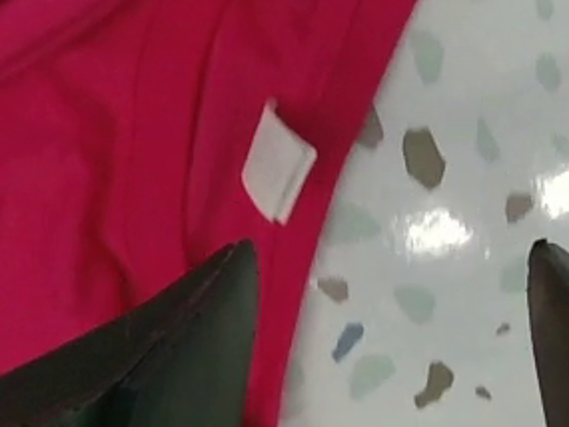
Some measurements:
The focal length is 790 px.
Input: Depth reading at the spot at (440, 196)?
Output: approximately 24.9 cm
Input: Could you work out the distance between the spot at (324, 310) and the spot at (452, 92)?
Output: approximately 8.6 cm
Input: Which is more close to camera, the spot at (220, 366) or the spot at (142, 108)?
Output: the spot at (220, 366)
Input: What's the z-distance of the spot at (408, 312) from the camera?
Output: approximately 26.4 cm
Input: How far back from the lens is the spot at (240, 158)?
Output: approximately 25.4 cm
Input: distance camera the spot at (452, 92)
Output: approximately 23.7 cm
